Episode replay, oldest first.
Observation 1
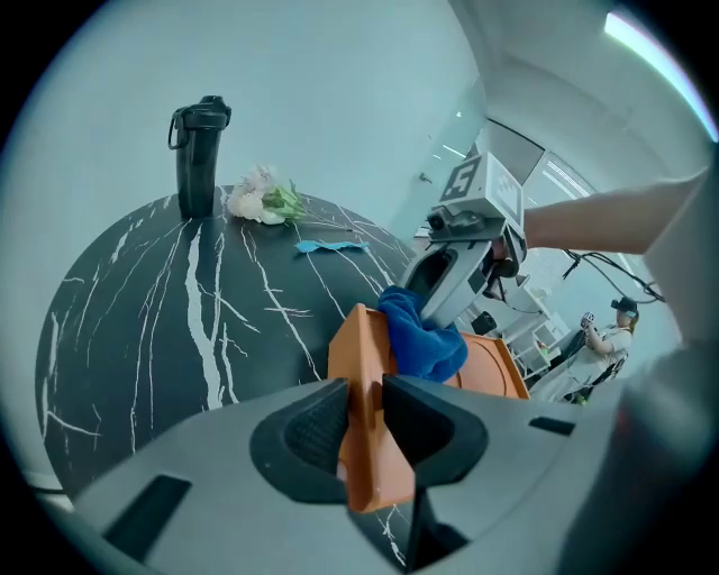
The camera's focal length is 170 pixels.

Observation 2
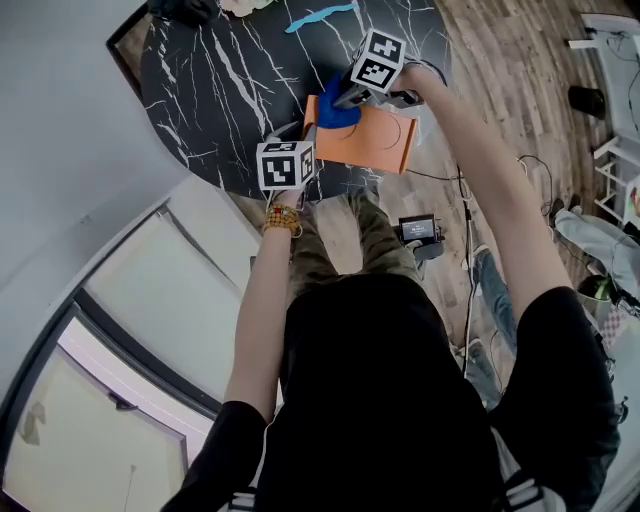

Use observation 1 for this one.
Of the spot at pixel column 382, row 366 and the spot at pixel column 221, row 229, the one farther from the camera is the spot at pixel column 221, row 229.
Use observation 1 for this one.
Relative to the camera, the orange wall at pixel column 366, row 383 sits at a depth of 4 in.
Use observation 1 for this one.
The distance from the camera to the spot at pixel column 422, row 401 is 3 in.
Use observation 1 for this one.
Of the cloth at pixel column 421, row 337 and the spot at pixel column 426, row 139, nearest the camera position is the cloth at pixel column 421, row 337.
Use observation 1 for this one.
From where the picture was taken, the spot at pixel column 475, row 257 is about 5 in away.
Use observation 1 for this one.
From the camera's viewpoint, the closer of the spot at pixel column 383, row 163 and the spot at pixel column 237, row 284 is the spot at pixel column 237, row 284.
